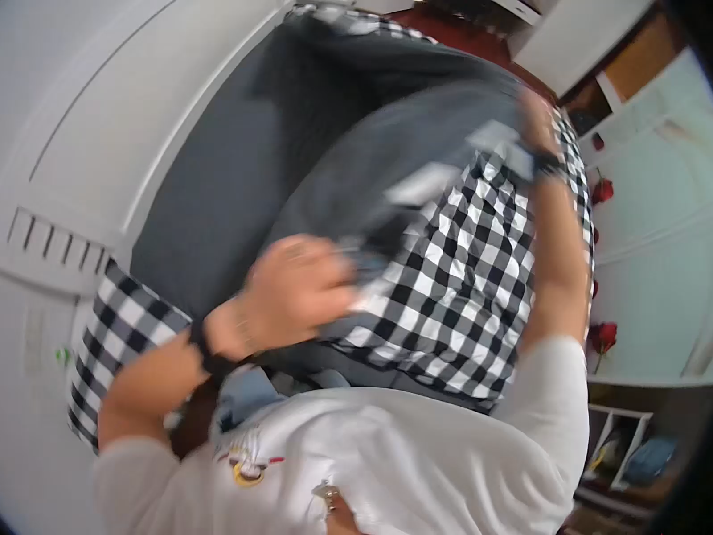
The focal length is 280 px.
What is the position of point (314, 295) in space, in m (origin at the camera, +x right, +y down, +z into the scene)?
(-0.033, 0.022, 0.215)

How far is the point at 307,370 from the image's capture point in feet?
2.622

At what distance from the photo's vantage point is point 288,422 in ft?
0.830

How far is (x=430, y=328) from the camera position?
2.748 feet

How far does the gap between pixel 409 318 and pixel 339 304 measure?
622 millimetres

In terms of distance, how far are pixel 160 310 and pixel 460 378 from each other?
95.7 cm

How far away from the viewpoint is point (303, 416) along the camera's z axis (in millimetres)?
265

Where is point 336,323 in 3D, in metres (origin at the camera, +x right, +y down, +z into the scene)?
(-0.019, 0.054, 0.260)

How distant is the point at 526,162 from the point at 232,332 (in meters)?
0.378

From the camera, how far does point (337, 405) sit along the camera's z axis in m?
0.290

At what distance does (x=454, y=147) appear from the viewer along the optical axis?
26.6 centimetres

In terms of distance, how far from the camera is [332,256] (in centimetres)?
22.7

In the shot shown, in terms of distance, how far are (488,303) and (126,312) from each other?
3.657 ft

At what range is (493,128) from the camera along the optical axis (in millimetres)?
276

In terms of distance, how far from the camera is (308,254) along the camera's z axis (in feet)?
0.725

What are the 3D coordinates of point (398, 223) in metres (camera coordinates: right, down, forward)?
(0.043, -0.044, 0.271)

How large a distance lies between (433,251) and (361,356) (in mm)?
409
